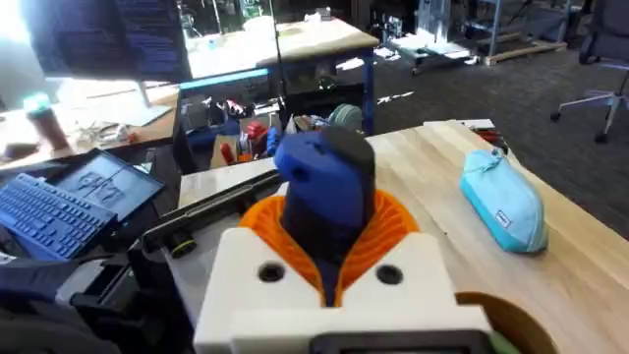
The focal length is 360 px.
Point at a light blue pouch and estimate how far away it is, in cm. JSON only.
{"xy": [501, 193], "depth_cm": 63.8}
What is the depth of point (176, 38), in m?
1.339
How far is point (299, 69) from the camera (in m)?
2.447
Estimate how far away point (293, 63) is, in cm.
232.2
